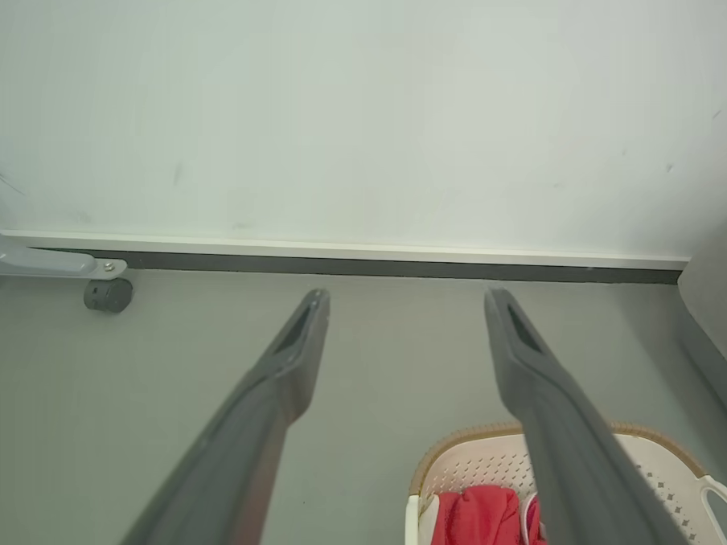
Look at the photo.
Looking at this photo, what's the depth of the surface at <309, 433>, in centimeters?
approx. 48.4 centimeters

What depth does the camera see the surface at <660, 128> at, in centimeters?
approx. 52.0 centimeters

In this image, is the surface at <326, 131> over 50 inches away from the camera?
no

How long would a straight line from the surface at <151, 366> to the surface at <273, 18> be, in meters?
approx. 0.465 meters

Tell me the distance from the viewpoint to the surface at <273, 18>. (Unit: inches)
approx. 17.9 inches

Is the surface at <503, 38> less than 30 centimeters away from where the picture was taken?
no

